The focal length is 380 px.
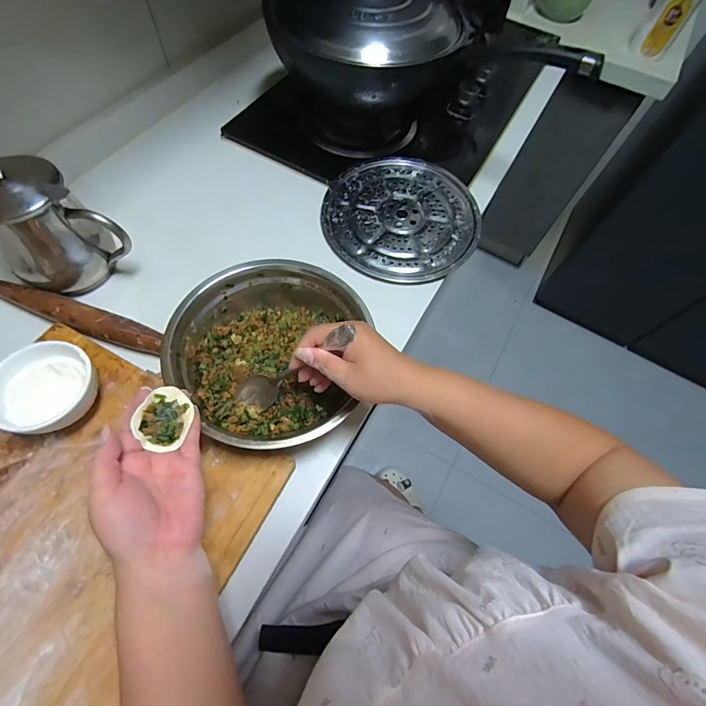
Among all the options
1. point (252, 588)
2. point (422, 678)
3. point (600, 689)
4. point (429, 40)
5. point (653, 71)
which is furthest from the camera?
point (653, 71)

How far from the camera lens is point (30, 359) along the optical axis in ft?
1.320

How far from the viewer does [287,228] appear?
60.8 centimetres

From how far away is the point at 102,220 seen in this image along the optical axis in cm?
44.5

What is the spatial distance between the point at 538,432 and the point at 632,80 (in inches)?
45.12

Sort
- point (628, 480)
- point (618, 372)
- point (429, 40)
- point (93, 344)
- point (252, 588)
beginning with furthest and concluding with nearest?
1. point (618, 372)
2. point (429, 40)
3. point (93, 344)
4. point (252, 588)
5. point (628, 480)

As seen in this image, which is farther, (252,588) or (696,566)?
(252,588)

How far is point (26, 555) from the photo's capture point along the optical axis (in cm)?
35.6

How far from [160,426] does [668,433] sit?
69.87 inches

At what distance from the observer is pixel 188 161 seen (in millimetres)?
643

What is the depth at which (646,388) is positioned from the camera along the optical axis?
1.427 m

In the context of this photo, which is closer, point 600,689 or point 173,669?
point 600,689

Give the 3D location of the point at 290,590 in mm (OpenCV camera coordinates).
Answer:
(-111, 423, 669)

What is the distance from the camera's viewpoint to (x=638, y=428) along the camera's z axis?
1470mm

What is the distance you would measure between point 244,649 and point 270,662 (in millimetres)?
106

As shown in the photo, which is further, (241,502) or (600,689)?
(241,502)

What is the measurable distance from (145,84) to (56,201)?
1.398 feet

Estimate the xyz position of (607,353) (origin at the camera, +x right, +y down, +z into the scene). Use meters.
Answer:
(0.946, 0.001, 1.391)

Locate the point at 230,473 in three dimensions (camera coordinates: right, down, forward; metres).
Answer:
(-0.132, 0.129, 0.403)

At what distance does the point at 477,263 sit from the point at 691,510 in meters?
1.411

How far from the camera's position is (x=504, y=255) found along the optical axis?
1.616 m

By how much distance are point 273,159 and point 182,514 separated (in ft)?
1.949

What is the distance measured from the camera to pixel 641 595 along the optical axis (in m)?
0.215
